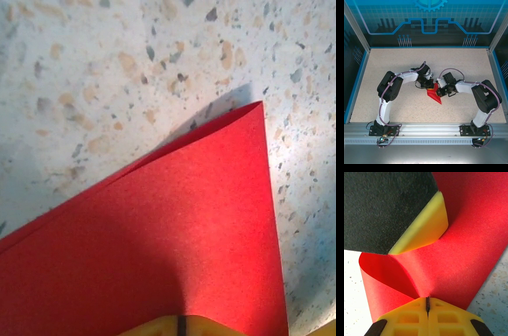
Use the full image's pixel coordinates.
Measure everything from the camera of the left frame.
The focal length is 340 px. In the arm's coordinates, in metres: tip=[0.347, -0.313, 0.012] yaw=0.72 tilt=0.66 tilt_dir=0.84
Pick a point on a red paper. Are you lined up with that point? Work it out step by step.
Red paper: at (124, 254)
Spot straight below the gripper: (178, 331)
Gap right in the picture ~ -0.015 m
Gap up in the picture ~ 0.030 m
Picture right, in the arm's axes = (cos(yaw), sin(yaw)) = (cos(0.72), sin(0.72)) = (0.752, 0.659)
Picture up, in the arm's axes = (-sin(yaw), cos(yaw)) = (-0.659, 0.752)
Move = gap right * picture right + gap up * picture up = -0.015 * (0.752, 0.659) + 0.030 * (-0.659, 0.752) = (-0.031, 0.013) m
Goal = tip + move = (0.347, -0.313) + (-0.031, 0.013) = (0.316, -0.300) m
Length of the move = sqrt((-0.031)**2 + 0.013**2) = 0.034 m
Lined up (within 0.02 m)? 0.034 >= 0.02, so no
